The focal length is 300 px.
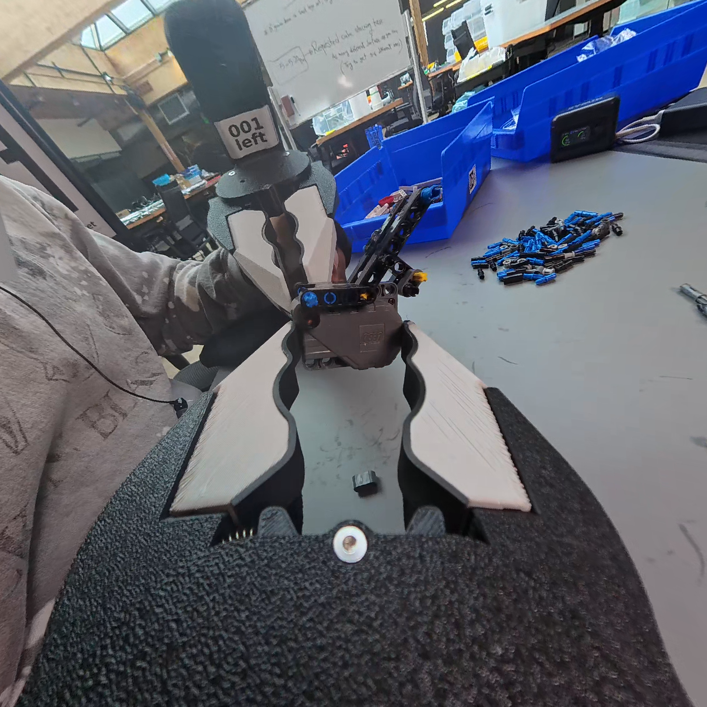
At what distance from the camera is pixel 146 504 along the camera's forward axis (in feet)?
0.201

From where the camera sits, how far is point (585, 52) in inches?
18.62

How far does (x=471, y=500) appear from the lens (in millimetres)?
62

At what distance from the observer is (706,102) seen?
0.349 metres

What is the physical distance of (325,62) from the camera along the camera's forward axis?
188.3 cm

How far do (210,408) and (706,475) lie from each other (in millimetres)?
208

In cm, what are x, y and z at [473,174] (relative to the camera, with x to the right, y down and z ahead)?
(18.1, -27.0, 44.7)

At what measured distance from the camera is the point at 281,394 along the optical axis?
0.094 meters

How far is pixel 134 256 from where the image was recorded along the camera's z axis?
361 mm

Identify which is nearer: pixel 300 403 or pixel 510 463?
pixel 510 463

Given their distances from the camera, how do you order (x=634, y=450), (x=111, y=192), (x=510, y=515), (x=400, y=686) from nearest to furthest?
(x=400, y=686), (x=510, y=515), (x=634, y=450), (x=111, y=192)

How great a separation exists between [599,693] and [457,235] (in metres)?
0.429

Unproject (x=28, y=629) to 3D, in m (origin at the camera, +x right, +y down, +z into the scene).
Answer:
(-0.192, 0.163, 0.175)

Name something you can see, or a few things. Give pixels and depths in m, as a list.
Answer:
- black beams [386,245]: 0.127 m

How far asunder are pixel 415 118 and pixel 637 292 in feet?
14.419

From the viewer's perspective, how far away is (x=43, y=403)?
208 millimetres

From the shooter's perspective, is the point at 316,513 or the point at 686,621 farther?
the point at 316,513

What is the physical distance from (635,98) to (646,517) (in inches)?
25.25
